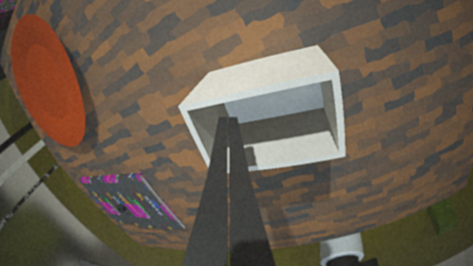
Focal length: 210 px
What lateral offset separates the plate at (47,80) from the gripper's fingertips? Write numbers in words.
Left: thirty centimetres
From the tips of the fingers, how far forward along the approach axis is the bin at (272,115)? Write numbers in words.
Five centimetres
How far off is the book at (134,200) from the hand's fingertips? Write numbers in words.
Thirty-one centimetres
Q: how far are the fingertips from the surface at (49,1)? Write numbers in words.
Thirty-one centimetres
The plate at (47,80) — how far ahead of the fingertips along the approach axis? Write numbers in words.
Thirteen centimetres
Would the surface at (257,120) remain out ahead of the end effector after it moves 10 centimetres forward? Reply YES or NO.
NO
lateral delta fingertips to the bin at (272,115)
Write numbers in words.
Right: four centimetres
